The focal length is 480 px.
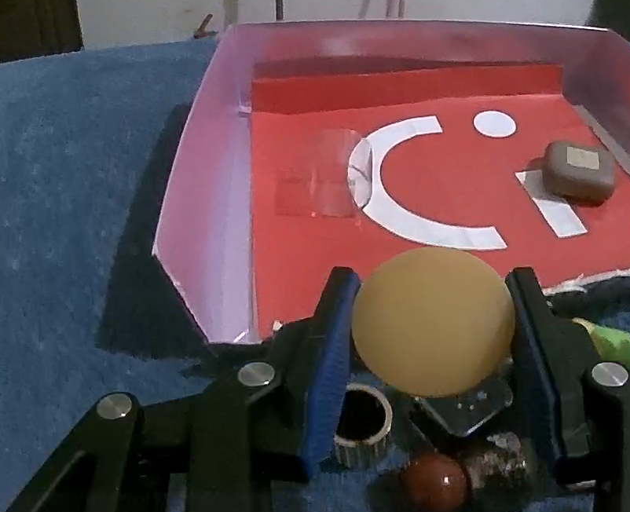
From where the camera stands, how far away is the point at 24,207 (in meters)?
0.28

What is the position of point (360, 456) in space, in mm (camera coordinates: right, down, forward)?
(13, 74, 168)

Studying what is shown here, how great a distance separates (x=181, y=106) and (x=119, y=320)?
20.0 cm

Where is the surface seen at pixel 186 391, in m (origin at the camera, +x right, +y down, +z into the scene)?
(-0.058, 0.061, 0.204)

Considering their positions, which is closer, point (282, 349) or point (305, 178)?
point (282, 349)

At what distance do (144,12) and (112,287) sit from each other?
4.658ft

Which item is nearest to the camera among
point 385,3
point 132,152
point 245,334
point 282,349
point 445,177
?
point 282,349

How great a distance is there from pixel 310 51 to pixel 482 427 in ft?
0.90

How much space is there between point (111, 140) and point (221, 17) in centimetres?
124.1

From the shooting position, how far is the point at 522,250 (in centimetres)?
24.9

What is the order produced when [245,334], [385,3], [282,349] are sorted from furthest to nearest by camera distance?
[385,3] > [245,334] > [282,349]

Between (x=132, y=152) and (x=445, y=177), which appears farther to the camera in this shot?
(x=132, y=152)

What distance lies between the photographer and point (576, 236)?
25.2cm

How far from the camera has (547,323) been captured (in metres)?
0.09

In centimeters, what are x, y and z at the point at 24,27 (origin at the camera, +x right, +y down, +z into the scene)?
(-79.3, -51.8, 99.5)

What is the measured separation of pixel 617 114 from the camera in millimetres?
328

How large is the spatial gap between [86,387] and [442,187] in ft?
0.76

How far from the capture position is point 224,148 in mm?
290

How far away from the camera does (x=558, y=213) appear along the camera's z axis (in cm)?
26.6

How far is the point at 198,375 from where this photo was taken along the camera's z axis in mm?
210

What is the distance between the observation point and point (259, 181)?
0.30 m

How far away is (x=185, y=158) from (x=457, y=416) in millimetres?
156

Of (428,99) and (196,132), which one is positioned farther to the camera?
(428,99)
